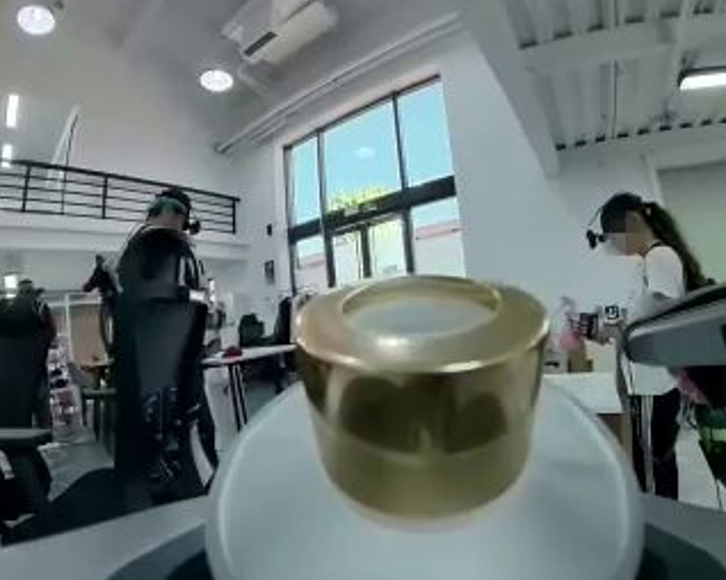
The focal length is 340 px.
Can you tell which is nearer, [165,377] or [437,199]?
[165,377]

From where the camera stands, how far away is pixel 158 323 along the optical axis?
2.509ft

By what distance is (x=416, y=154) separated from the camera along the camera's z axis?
4.48 metres

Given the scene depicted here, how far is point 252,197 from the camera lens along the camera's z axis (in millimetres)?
6039

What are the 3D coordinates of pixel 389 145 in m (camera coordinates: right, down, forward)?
(0.330, -2.073, 4.738)

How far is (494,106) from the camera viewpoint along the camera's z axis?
3.57 m

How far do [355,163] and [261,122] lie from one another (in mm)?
1732

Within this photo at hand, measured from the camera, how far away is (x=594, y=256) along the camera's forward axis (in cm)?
299.0

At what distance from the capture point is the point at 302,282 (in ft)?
18.72

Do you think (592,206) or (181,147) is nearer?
(592,206)

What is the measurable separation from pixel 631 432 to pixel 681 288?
52.5 centimetres

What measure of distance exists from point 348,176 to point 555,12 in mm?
3910

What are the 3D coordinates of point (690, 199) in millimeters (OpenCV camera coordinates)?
(3249, -1004, 2489)

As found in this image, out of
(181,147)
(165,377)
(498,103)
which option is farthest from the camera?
(181,147)

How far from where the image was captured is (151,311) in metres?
0.71

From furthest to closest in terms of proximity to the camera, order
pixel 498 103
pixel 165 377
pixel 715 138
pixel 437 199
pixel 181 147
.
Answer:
pixel 181 147 → pixel 437 199 → pixel 498 103 → pixel 715 138 → pixel 165 377

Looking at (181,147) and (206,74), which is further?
(181,147)

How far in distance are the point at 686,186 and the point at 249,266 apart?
6337 mm

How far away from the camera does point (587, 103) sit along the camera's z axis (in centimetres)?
228.8

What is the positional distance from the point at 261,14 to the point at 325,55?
1137mm

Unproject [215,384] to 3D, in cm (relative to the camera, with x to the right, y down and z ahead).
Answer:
(-222.3, 137.5, 495.3)

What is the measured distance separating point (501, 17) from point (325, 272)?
4340 mm

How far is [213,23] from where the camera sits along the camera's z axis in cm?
412.7
